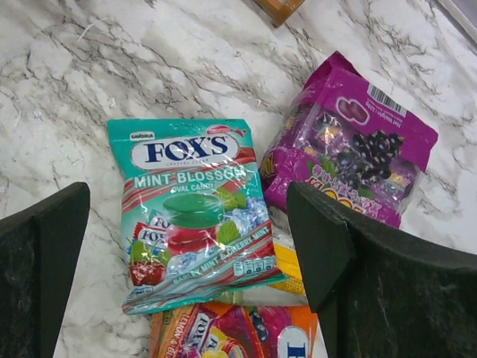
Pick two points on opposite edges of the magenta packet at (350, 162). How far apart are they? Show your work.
Physical size: about 13.5 cm
Edge pixels: (283, 126), (412, 196)
Size in pixels = sqrt((412 - 283)^2 + (196 - 126)^2) = 147 px
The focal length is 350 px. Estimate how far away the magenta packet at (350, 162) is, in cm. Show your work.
Depth = focal length * physical size / size in pixels = 350 * 13.5 / 147 = 32.1 cm
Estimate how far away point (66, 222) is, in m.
0.122
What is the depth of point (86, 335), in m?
0.291
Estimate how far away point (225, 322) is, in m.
0.285
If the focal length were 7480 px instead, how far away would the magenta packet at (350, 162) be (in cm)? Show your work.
Depth = focal length * physical size / size in pixels = 7480 * 13.5 / 147 = 686.9 cm
